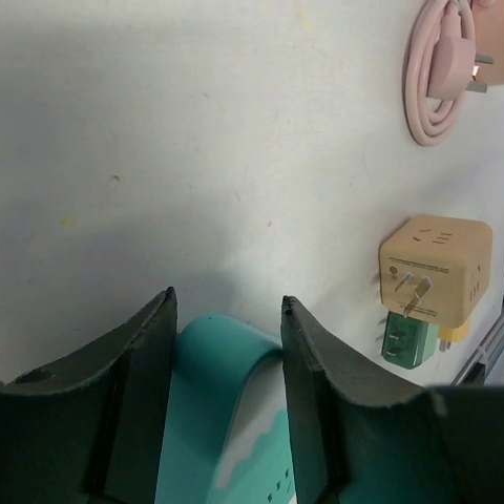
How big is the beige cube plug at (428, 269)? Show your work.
Actual size ≈ 7.6 cm
Opposite edges: (380, 264), (490, 277)
Size in the image = sqrt((490 - 380)^2 + (277 - 264)^2) = 111 px
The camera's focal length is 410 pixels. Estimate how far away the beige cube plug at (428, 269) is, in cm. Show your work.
Depth = focal length * actual size / size in the image = 410 * 7.6 / 111 = 28.1 cm
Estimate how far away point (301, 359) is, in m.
0.105
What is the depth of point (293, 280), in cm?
22.0
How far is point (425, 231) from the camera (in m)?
0.281
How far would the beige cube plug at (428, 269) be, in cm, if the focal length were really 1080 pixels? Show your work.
Depth = focal length * actual size / size in the image = 1080 * 7.6 / 111 = 73.9 cm
